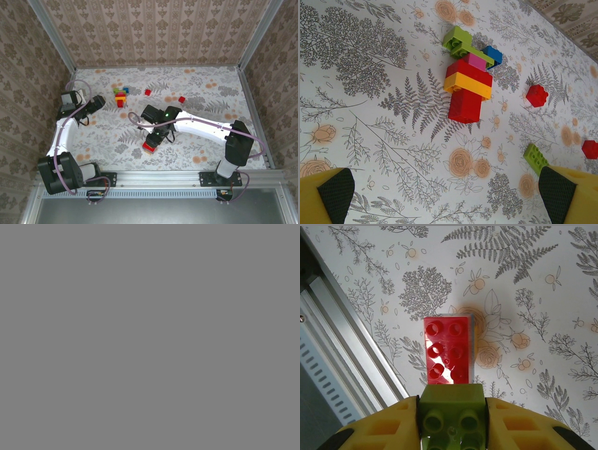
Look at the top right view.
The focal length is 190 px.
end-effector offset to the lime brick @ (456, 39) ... 0.018 m to the right, 0.038 m up and 0.218 m forward.
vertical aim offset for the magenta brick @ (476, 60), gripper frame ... 0.009 m up.
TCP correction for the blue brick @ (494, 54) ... 0.081 m to the right and 0.013 m up.
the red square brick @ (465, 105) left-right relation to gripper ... Right.
